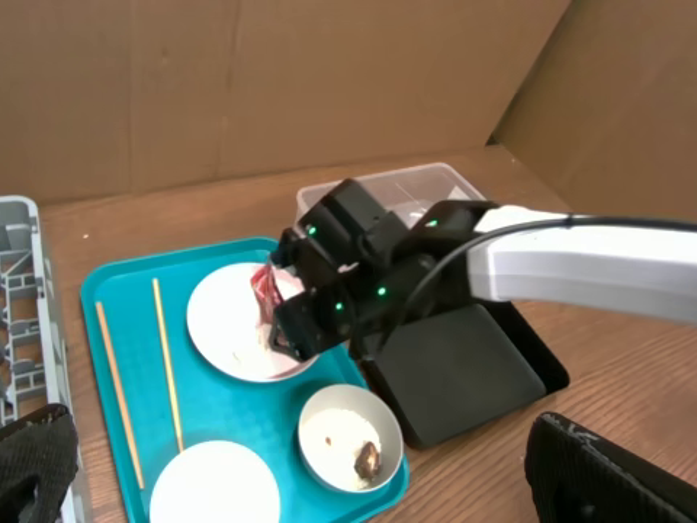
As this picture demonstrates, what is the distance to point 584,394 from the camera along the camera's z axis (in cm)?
72.5

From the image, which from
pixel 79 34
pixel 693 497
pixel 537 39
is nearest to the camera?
pixel 693 497

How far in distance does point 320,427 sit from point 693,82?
2.717 ft

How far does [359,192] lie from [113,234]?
0.424 metres

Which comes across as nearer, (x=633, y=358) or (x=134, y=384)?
(x=134, y=384)

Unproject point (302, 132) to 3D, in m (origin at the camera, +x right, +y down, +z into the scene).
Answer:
(-0.082, -0.225, 0.822)

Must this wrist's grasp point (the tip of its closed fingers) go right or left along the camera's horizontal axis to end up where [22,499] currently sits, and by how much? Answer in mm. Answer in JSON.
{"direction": "left", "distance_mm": 45}

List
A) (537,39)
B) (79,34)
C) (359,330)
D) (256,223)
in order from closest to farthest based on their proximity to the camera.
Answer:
(359,330)
(79,34)
(256,223)
(537,39)

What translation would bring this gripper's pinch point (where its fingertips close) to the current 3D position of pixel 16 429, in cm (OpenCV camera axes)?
(-4.5, -0.6, -2.2)

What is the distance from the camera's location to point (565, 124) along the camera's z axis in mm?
1028

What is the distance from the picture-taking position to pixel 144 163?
2.288ft

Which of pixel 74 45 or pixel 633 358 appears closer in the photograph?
pixel 74 45

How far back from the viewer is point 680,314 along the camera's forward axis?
1.011 ft

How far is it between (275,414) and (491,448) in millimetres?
281

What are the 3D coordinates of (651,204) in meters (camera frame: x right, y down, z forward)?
(0.566, -0.108, 0.941)

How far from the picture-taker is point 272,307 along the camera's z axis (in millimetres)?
625

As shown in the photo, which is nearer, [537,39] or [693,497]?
[693,497]

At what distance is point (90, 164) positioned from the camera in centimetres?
65.1

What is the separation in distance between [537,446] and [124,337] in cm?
56.2

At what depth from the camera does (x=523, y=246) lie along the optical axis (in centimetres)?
34.5

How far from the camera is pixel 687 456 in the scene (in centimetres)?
70.3

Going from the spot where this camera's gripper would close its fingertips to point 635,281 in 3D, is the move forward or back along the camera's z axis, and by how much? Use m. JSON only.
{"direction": "forward", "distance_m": 0.220}

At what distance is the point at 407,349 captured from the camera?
682mm

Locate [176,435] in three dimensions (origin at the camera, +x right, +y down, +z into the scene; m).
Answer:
(-0.191, 0.192, 0.503)

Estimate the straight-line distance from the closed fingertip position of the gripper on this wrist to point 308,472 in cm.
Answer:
47.4

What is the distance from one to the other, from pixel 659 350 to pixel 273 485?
708mm

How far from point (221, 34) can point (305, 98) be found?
0.613 ft
